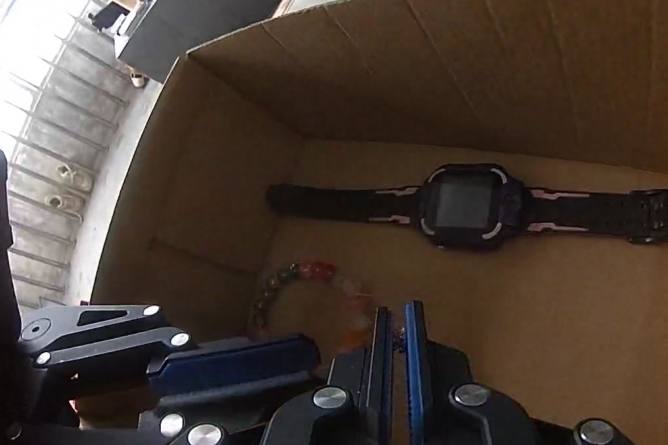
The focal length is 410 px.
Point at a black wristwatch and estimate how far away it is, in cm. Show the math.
Pixel: (466, 205)
Edges: (471, 164), (471, 248)
Size in the image = 248 − 164 = 84 px
True size ≈ 4.1 cm
Distance = focal length × true size ÷ size in the image = 410 × 4.1 ÷ 84 = 20.0 cm
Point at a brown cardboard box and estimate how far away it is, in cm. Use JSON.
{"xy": [584, 104], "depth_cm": 13.8}
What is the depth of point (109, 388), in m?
0.113
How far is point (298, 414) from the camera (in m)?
0.071
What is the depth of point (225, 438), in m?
0.065
